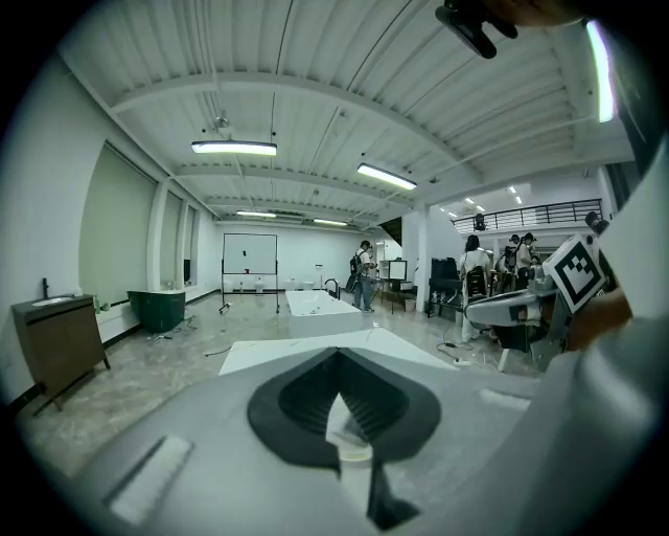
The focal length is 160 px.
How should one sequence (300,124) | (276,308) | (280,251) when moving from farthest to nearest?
(280,251) → (276,308) → (300,124)

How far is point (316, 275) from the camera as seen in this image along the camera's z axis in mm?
5055

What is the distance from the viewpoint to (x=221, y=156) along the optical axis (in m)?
2.08

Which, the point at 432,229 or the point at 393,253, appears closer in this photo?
the point at 432,229

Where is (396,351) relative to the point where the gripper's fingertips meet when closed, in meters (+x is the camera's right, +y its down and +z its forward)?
(0.236, 0.277, 0.456)

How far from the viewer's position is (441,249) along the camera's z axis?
13.646 ft

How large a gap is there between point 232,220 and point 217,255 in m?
1.31

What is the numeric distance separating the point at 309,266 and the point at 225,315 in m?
2.84

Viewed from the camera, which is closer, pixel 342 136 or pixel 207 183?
pixel 342 136

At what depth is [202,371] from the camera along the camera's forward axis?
3.901ft

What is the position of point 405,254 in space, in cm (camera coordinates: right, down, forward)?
(209.4, -41.0, 451.5)

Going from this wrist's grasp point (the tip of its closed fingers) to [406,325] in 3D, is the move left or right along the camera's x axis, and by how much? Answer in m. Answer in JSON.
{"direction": "right", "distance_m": 1.325}

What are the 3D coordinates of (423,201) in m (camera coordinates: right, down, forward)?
(2.242, -1.703, 3.530)

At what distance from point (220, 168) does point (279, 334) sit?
3279mm

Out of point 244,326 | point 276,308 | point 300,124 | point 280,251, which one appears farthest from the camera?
point 280,251

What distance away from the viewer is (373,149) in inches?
83.43

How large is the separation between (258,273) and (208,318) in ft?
4.66

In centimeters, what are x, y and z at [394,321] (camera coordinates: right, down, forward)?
(117.6, 106.4, 294.5)

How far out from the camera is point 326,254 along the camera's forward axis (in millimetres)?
5084

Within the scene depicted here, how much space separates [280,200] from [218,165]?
6.802 feet

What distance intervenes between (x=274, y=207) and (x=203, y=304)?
331.3cm

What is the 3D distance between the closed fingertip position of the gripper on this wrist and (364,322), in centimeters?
300.7

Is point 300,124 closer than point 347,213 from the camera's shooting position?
Yes

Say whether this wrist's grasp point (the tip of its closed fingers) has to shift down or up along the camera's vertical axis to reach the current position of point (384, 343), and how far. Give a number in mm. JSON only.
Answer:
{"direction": "down", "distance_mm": 276}

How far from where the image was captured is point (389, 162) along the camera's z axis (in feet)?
7.96

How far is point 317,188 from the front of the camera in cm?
362.0

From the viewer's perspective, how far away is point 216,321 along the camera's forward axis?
245.3cm
